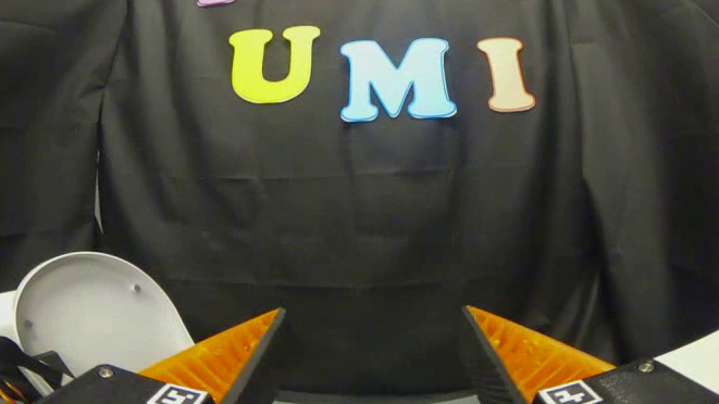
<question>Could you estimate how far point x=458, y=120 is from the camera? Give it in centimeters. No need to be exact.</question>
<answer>102 cm</answer>
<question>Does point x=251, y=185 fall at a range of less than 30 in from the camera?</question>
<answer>No</answer>
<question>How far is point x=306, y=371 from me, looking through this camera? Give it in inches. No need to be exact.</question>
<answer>42 in</answer>
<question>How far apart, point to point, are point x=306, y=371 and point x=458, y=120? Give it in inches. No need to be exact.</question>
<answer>41 in</answer>
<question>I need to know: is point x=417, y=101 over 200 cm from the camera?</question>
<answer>No</answer>
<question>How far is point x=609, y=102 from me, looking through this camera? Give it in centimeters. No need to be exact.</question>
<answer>79 cm</answer>
